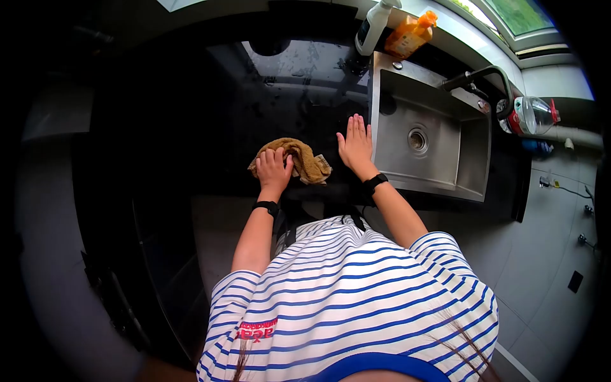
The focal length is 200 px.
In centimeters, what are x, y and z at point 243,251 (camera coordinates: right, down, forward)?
(-13.1, 9.1, 35.5)

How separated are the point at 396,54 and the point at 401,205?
50.9 cm

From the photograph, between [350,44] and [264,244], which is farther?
[350,44]

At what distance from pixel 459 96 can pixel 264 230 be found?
0.818 m

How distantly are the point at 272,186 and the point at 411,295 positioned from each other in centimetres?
41.0

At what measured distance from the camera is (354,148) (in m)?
0.491

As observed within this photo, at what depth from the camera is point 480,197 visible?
588 mm

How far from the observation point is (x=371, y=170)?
17.85 inches

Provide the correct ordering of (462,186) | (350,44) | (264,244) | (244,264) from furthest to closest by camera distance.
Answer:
(462,186)
(350,44)
(264,244)
(244,264)

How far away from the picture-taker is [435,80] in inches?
18.98

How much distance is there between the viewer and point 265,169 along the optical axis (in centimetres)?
49.8

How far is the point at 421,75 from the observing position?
1.574 ft

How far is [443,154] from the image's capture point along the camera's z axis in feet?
2.669

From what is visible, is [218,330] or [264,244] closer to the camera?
[218,330]

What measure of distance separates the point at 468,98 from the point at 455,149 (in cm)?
30.7

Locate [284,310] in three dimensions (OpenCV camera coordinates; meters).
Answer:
(-0.030, 0.116, 0.193)

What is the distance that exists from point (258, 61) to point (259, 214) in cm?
47.0

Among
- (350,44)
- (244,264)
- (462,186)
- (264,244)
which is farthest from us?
(462,186)

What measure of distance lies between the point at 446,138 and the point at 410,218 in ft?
2.486

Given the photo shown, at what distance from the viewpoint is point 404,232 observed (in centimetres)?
36.8

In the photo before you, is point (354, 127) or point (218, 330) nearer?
point (218, 330)

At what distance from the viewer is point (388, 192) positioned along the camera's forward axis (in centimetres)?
42.2

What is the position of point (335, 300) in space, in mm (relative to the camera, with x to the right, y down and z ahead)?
(26, 105, 197)
